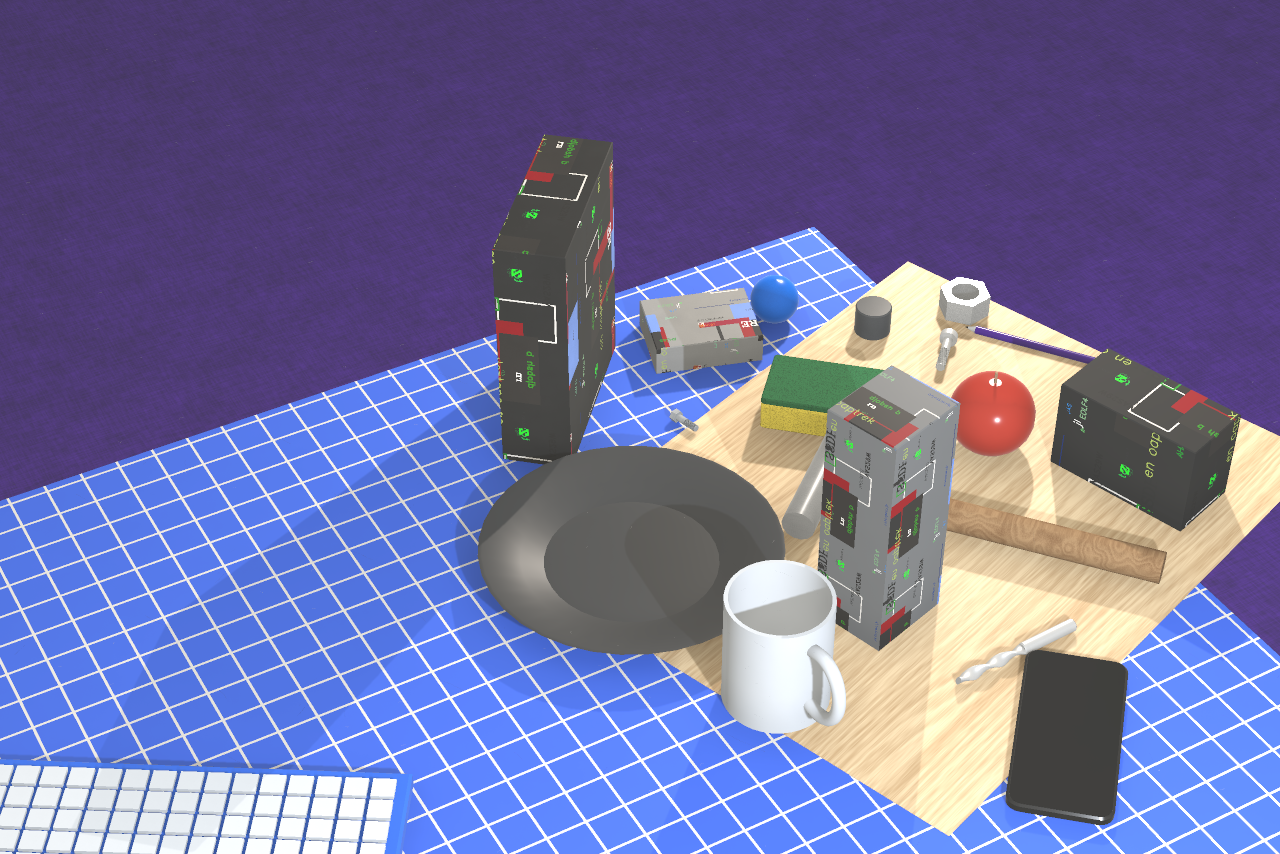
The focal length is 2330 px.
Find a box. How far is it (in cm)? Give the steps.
Position in the image: (1144, 438)
Edge pixels: (1060, 398), (1226, 480)
Apparent span = sqrt((1226 - 1060)^2 + (480 - 398)^2) = 185 px
Physical span ≈ 14.4 cm
Distance from the camera = focal length * physical span / apparent span = 2330 * 14.4 / 185 = 181.4 cm
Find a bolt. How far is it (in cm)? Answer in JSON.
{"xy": [946, 342], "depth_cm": 197.6}
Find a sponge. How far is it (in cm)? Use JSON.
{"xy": [807, 392], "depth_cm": 189.3}
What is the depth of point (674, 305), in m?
1.992
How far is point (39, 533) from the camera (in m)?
1.813
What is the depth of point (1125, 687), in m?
1.671
